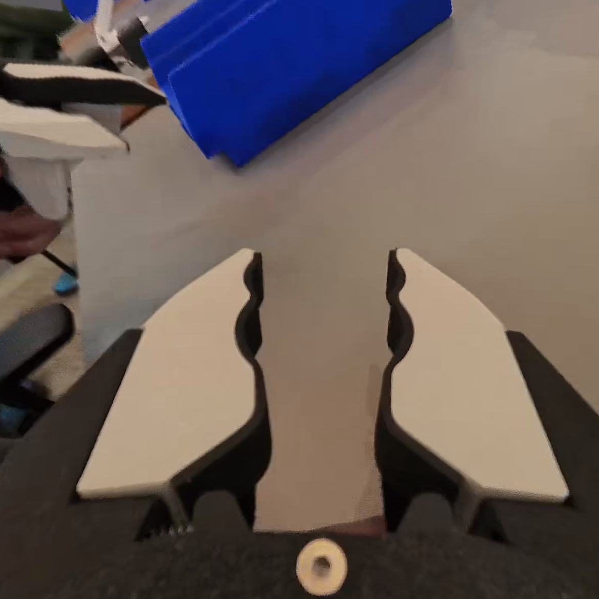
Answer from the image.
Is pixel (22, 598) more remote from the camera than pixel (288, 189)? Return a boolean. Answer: false
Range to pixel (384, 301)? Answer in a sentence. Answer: Along the camera's viewing axis, pixel (384, 301) is 22.8 centimeters out.
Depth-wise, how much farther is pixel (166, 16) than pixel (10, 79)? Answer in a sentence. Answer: The depth of pixel (166, 16) exceeds that of pixel (10, 79) by 73.0 centimeters.
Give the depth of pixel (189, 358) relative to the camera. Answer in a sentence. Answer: By my estimate, pixel (189, 358) is 8.6 centimeters from the camera.
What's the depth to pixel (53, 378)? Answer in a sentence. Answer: From the lens, pixel (53, 378) is about 170.0 centimeters away.
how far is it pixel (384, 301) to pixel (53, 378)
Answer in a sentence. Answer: The actual distance between pixel (384, 301) and pixel (53, 378) is close to 180.6 centimeters.
